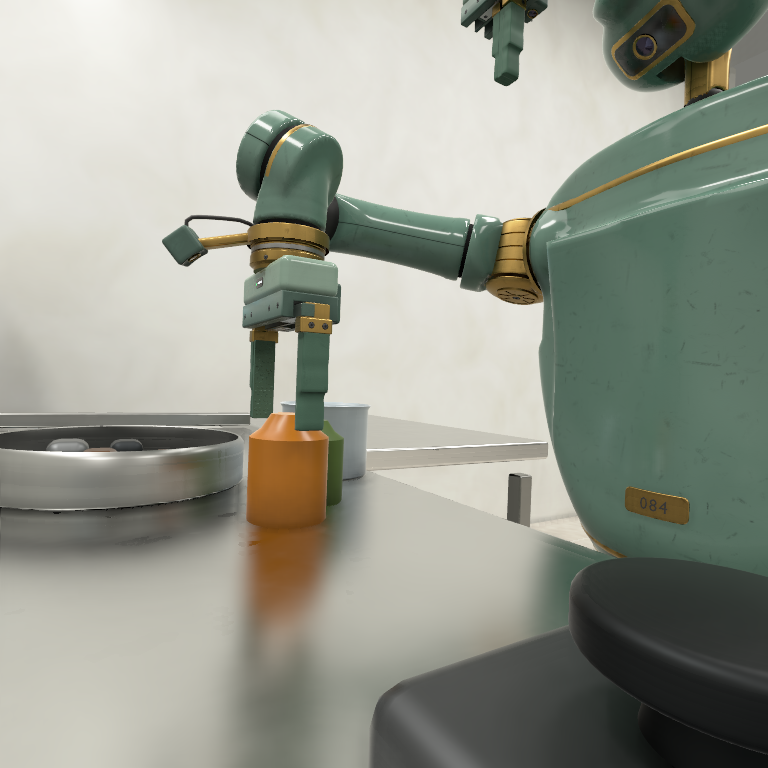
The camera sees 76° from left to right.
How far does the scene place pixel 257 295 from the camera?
1.367 ft

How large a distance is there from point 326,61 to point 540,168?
169.4cm

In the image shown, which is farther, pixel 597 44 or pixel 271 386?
pixel 597 44

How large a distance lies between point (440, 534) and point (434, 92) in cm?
326.6

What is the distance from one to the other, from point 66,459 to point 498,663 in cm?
39.9

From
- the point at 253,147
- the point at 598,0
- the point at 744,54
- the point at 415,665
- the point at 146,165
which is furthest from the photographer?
the point at 744,54

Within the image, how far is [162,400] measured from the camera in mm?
2256

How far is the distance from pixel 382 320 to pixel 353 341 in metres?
0.231

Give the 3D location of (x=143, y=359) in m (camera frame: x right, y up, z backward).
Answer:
(-1.088, 0.111, -2.212)

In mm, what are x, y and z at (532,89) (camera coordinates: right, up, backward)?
(1051, 2085, -3461)

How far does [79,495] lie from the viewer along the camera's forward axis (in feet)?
1.351

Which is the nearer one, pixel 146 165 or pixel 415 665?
pixel 415 665

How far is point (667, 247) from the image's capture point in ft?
1.483

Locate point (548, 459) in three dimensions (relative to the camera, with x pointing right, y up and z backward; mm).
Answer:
(1220, -560, -3624)

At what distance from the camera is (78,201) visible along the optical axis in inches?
81.56

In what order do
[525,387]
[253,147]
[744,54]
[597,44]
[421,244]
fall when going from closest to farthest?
[253,147] → [421,244] → [525,387] → [597,44] → [744,54]

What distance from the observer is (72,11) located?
80.61 inches

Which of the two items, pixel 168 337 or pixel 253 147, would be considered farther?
pixel 168 337

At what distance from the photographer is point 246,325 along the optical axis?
0.446 metres

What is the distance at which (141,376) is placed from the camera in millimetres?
2209

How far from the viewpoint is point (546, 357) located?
2.029 ft

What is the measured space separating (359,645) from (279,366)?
7.841 feet

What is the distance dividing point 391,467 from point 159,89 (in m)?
2.172
